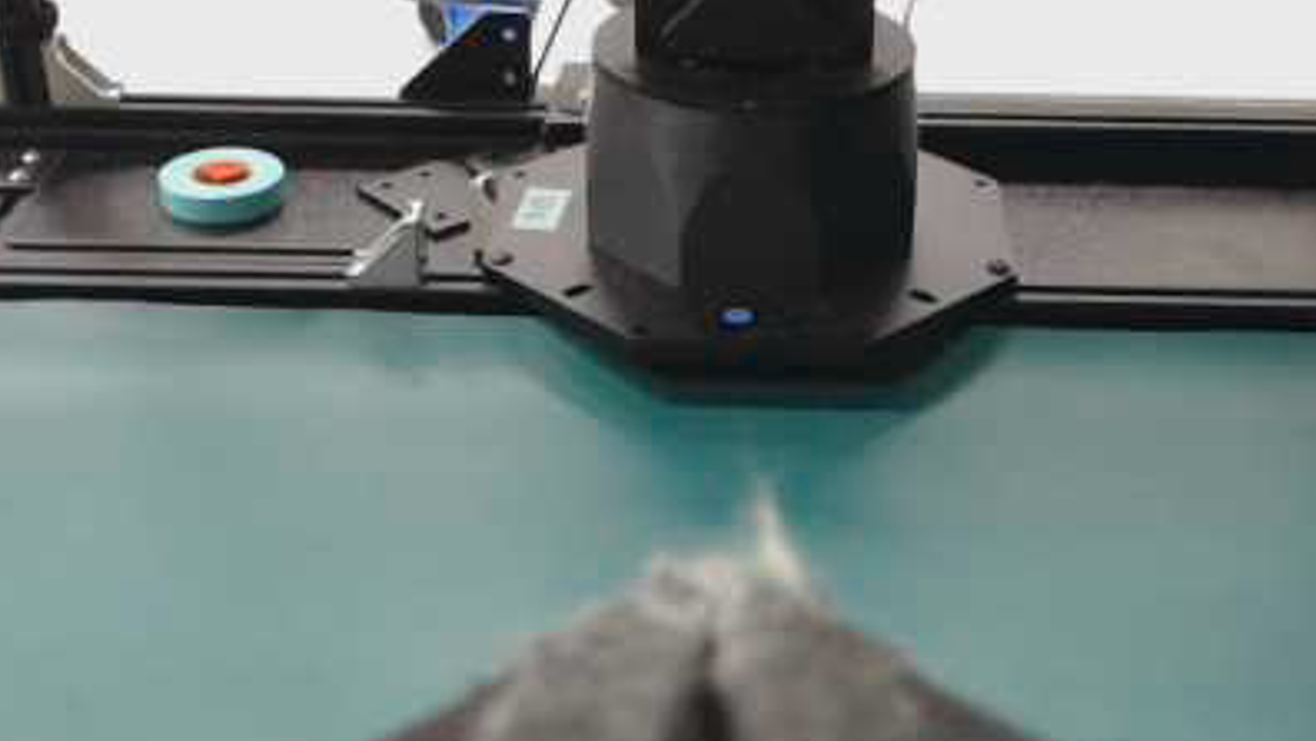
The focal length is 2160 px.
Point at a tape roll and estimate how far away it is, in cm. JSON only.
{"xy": [214, 184], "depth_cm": 91.5}
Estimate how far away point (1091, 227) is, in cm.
91.2
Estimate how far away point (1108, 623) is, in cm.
66.4
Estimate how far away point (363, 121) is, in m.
0.975
